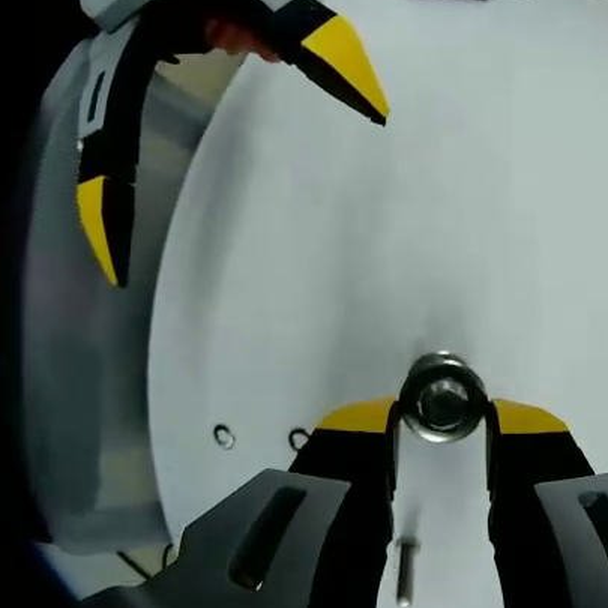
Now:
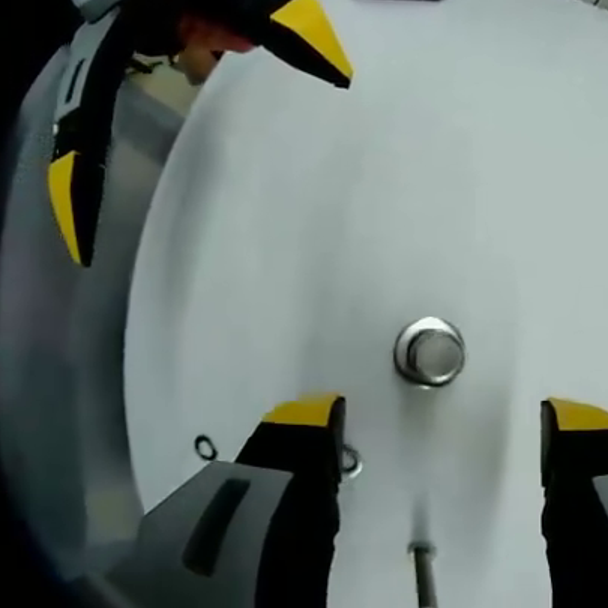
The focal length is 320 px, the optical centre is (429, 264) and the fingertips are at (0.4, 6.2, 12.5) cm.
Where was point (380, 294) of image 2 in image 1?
[404, 306]
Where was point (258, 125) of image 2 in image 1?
[288, 129]
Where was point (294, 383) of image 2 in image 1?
[319, 383]
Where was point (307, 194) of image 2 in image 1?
[336, 205]
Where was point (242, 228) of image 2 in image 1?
[270, 235]
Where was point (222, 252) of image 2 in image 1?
[251, 256]
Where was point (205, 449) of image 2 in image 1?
[224, 437]
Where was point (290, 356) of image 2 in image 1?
[316, 359]
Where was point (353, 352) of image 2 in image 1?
[375, 357]
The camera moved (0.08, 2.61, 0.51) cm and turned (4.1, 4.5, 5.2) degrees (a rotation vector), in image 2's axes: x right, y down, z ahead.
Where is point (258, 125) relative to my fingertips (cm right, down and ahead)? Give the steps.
In image 1: (288, 129)
Lens distortion: too large to triangulate
Depth by eye: about 20.0 cm
Right of the camera: about -12.9 cm
Down from the camera: about -10.5 cm
From the fingertips = (right, down, depth) - fingertips = (-12.9, -10.5, 20.0) - (0.4, 6.2, 12.5) = (-13.3, -16.7, 7.5) cm
Between the fingers? no
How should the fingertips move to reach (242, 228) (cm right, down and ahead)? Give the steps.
In image 1: (270, 235)
Lens distortion: too large to triangulate
Depth by eye: about 17.8 cm
Right of the camera: about -12.0 cm
Down from the camera: about -2.2 cm
From the fingertips = (right, down, depth) - fingertips = (-12.0, -2.2, 17.8) - (0.4, 6.2, 12.5) = (-12.4, -8.4, 5.3) cm
Between the fingers? no
